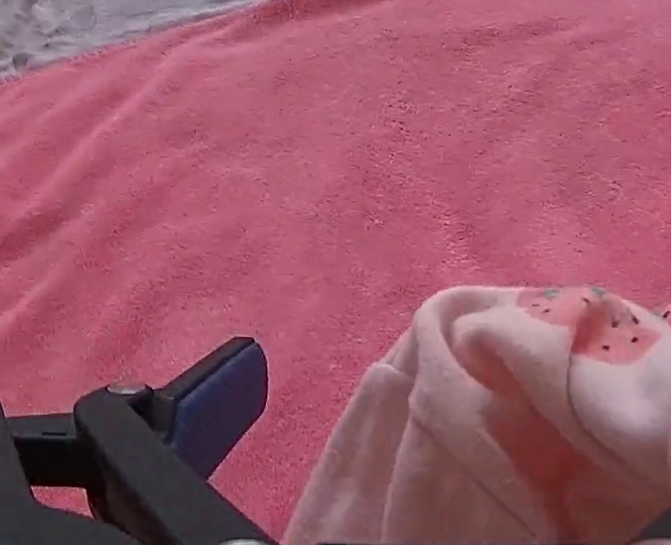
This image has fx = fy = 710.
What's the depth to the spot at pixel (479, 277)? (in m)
0.211 metres

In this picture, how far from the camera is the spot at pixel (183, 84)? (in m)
0.289 metres

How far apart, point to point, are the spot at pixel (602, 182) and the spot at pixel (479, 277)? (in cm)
5.5 centimetres

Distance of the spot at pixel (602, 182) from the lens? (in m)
0.221 metres

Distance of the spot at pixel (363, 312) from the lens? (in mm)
211 millimetres

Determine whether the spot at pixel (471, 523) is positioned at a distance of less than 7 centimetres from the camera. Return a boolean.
False

